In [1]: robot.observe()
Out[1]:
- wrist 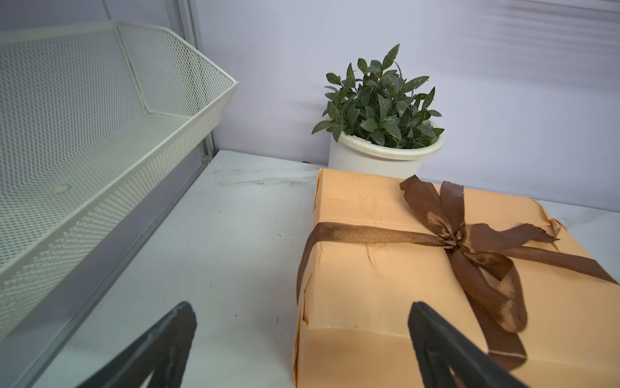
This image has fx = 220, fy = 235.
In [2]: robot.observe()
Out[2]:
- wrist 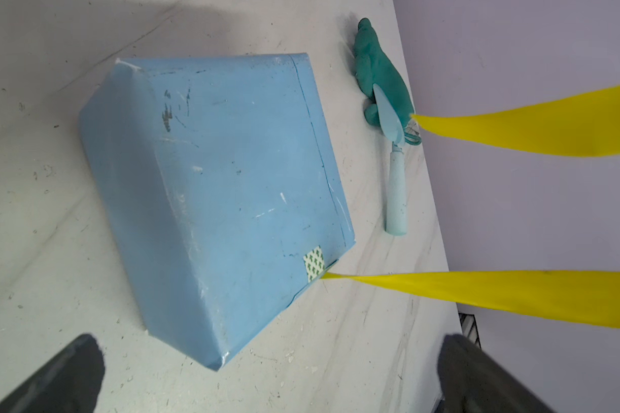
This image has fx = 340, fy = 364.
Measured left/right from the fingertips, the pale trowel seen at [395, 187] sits 16 cm right.
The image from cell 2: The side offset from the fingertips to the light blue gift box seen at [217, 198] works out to 3 cm left.
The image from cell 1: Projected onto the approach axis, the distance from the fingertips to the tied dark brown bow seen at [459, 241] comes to 7 cm.
